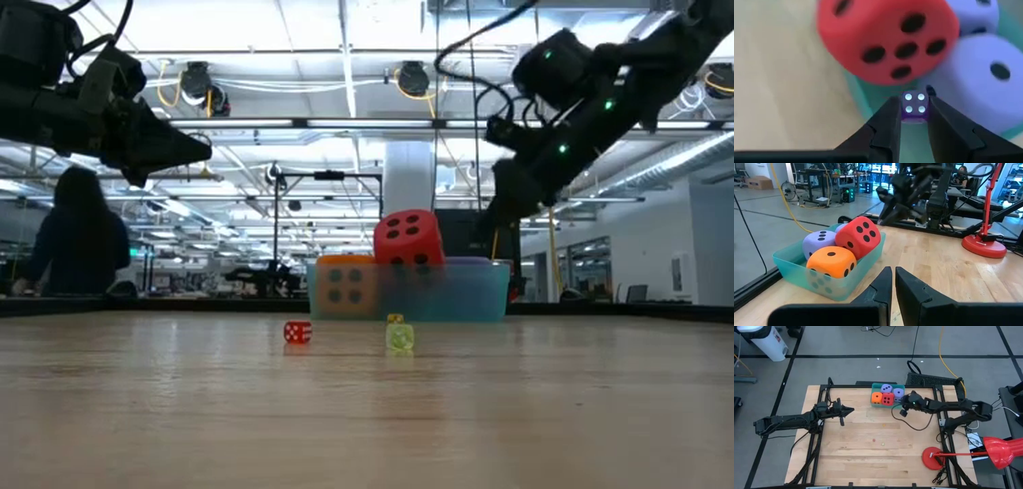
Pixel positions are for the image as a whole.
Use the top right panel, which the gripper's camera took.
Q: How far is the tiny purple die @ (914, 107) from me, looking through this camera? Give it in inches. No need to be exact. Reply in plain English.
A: The tiny purple die @ (914, 107) has a depth from the camera of 4 in.
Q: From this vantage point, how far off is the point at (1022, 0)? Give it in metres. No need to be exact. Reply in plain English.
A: The point at (1022, 0) appears at a camera distance of 1.78 m.
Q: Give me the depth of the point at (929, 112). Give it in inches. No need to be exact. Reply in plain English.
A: The point at (929, 112) has a depth from the camera of 4 in.
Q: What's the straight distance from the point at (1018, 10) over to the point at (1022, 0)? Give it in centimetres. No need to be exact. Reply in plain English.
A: distance from the point at (1018, 10) to the point at (1022, 0) is roughly 16 cm
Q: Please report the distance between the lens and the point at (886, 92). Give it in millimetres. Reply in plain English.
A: The point at (886, 92) has a depth from the camera of 236 mm.
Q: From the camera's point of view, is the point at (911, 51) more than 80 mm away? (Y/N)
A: Y.
